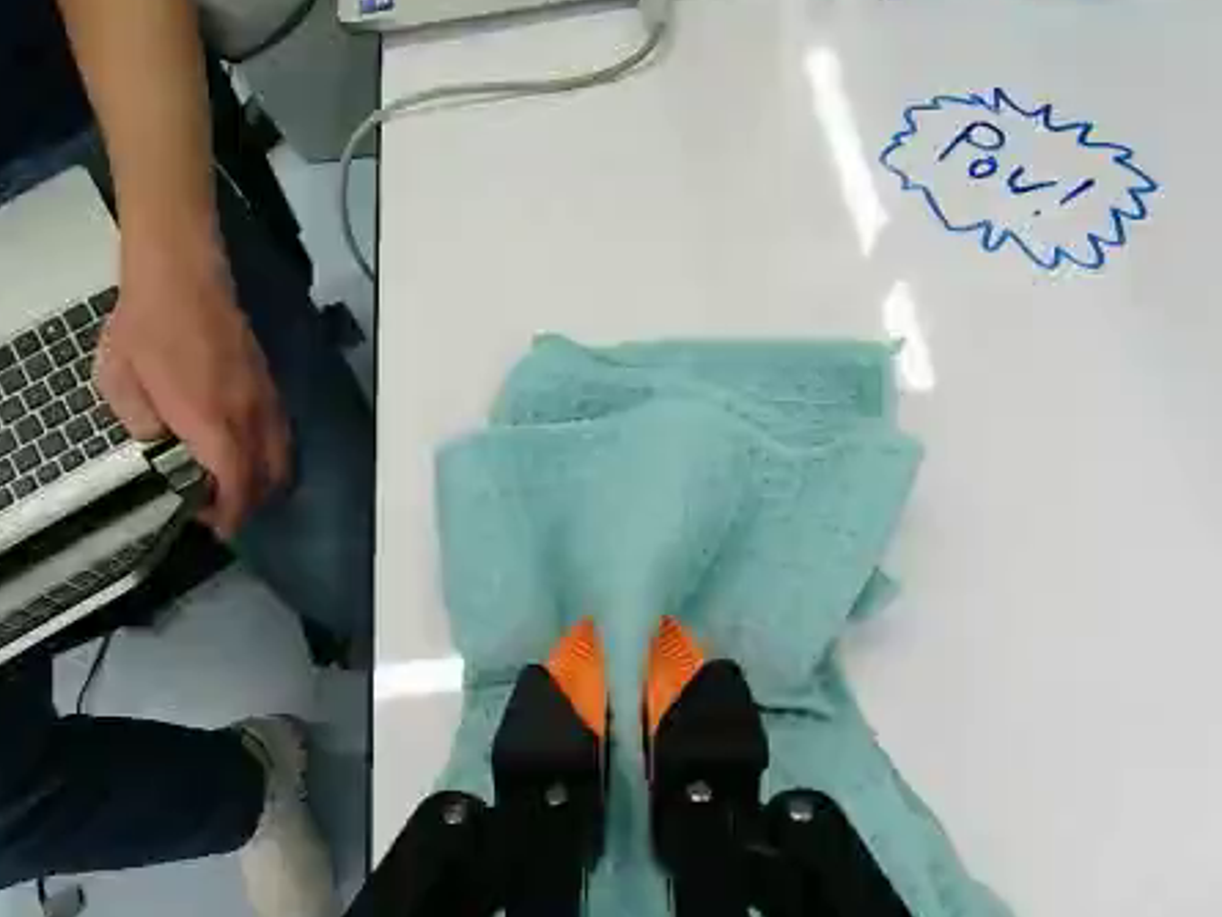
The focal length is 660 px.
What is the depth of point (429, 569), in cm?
23.4
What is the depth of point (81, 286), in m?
0.413
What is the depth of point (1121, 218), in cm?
26.2
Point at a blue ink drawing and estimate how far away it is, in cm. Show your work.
Position in the image: (1006, 174)
Edges: (905, 115), (1128, 234)
Apparent size = sqrt((1128 - 905)^2 + (234 - 115)^2) = 253 px
Actual size ≈ 10.6 cm
Distance from the camera = focal length * actual size / apparent size = 660 * 10.6 / 253 = 27.7 cm
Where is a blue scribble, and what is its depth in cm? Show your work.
Position in the image: (1132, 188)
Edges: (905, 115), (1128, 234)
Apparent size = sqrt((1128 - 905)^2 + (234 - 115)^2) = 253 px
Actual size ≈ 10.6 cm
Distance from the camera = focal length * actual size / apparent size = 660 * 10.6 / 253 = 27.7 cm
